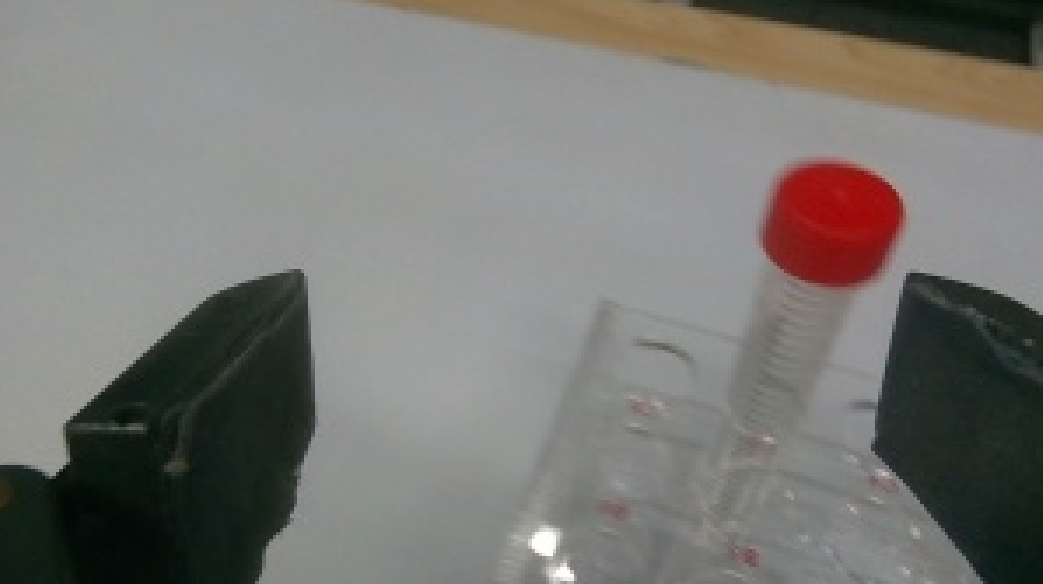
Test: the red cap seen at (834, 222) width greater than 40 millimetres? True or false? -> false
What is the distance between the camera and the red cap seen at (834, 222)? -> About 4.6 inches from the camera.
